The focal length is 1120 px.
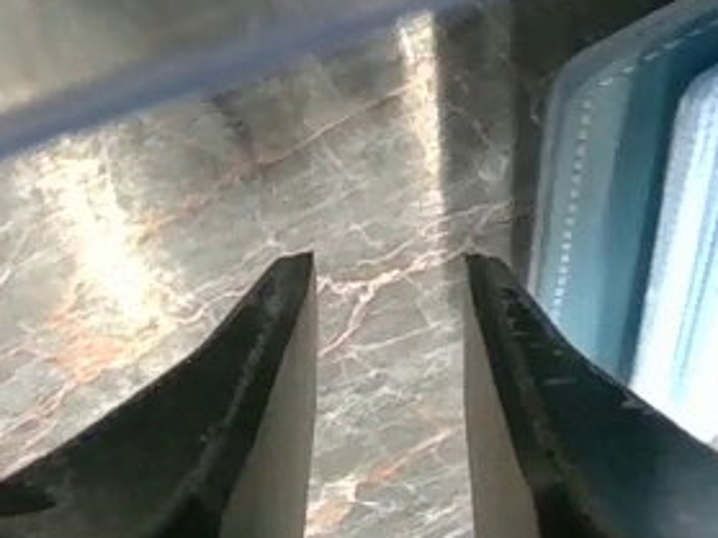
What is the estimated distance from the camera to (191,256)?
0.159 m

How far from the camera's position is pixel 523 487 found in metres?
0.087

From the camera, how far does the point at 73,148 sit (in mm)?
136

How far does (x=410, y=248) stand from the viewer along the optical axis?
0.173 m

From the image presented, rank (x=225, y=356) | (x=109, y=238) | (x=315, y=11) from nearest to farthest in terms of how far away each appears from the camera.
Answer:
(x=225, y=356), (x=315, y=11), (x=109, y=238)

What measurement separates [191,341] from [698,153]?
3.29 inches

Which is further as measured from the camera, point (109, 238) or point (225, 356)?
point (109, 238)

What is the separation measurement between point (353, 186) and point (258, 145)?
1.8cm

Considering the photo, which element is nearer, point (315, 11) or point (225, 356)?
point (225, 356)

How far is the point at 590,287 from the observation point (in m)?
0.168

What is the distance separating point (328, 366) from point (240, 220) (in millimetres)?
46

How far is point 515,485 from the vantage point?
93mm

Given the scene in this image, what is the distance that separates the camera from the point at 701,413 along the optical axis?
0.576 feet

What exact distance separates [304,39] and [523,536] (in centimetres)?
6.7

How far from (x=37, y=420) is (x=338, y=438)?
0.059 metres

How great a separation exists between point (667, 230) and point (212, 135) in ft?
0.200

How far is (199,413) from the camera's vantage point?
0.094 m

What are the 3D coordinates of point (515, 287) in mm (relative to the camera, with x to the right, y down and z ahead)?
(19, 2, 132)

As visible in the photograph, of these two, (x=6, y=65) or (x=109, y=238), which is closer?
(x=6, y=65)

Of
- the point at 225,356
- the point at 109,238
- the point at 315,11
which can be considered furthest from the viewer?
the point at 109,238

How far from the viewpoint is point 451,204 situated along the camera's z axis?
6.59 inches

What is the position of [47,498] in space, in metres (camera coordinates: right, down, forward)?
(-0.020, 0.015, 0.076)

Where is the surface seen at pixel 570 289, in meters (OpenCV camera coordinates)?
(0.032, 0.003, 0.171)
